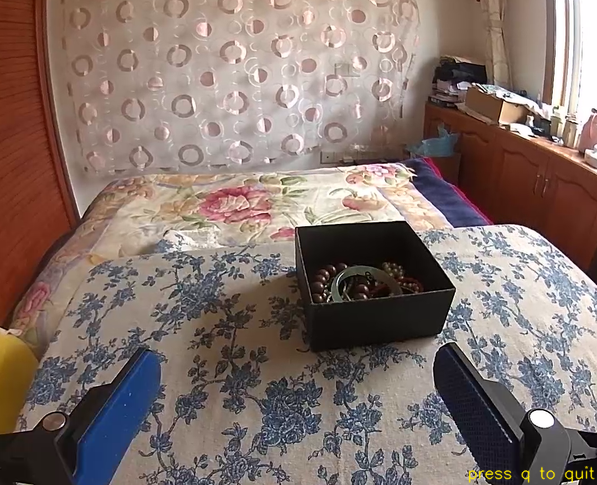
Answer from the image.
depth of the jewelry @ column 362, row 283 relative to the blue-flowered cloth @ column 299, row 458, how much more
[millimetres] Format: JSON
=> {"result_mm": 131}
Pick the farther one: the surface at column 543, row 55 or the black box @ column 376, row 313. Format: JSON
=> {"result": "surface at column 543, row 55"}
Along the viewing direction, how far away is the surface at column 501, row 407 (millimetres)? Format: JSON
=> {"result_mm": 66}
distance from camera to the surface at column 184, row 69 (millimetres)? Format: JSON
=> {"result_mm": 1774}
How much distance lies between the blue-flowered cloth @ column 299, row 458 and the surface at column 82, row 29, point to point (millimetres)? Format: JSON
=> {"result_mm": 2346}
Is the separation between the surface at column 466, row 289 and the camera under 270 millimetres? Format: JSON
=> {"result": false}
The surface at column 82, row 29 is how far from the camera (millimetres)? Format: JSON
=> {"result_mm": 1466}
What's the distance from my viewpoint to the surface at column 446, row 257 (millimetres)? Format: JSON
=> {"result_mm": 414}
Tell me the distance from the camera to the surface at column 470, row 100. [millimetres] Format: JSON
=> {"result_mm": 1707}
